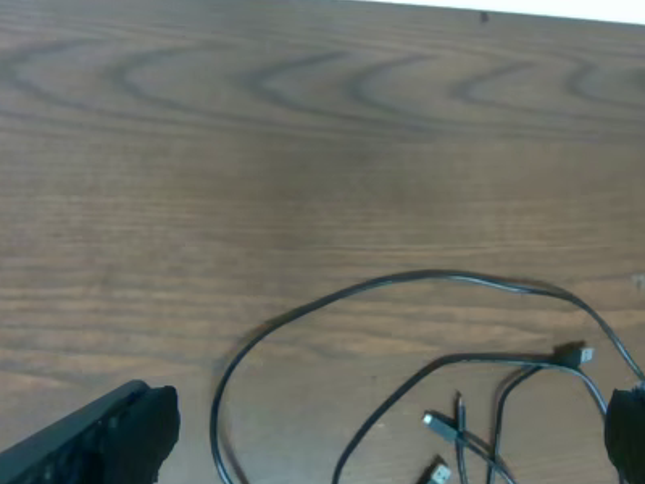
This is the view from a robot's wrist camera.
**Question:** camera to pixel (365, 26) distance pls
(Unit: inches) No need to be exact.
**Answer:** 20

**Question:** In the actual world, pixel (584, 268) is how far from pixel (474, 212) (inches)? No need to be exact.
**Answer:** 5

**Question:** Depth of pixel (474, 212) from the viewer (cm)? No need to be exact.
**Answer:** 46

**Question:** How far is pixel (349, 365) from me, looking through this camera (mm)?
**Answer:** 412

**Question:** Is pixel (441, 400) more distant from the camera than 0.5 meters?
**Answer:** no

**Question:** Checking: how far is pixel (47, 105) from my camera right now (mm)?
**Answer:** 451

